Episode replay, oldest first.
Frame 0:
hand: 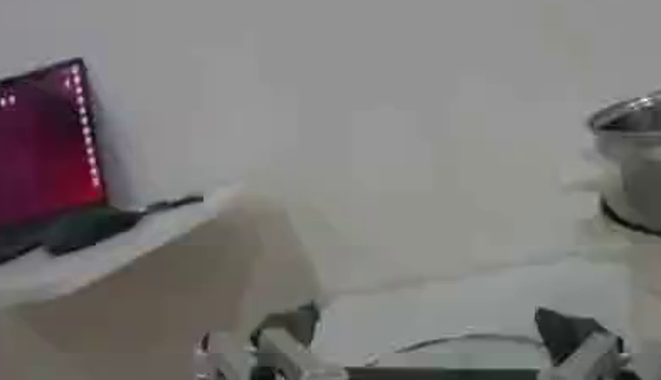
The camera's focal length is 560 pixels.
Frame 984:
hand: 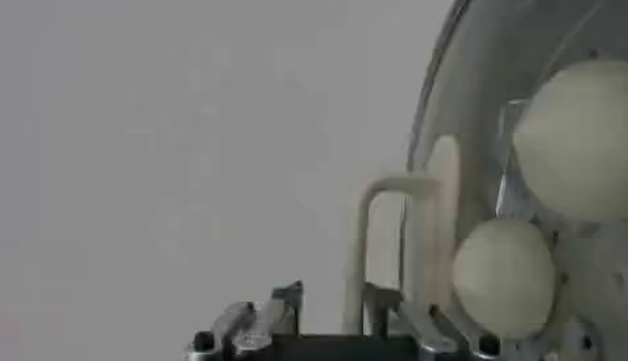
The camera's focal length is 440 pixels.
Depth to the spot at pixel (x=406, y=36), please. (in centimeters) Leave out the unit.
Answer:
46.0
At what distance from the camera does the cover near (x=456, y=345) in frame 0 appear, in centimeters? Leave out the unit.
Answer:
61.0
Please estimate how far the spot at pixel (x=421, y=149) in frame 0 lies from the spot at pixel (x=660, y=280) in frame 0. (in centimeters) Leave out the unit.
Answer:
43.6
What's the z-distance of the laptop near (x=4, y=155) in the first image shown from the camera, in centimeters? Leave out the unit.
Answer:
96.4
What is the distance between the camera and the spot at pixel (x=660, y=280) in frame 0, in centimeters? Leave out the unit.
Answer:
37.4
